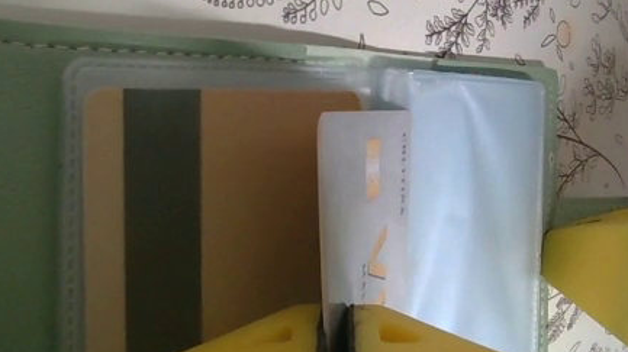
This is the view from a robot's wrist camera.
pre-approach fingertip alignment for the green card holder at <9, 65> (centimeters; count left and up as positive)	[5, 4]
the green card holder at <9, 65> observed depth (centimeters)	8
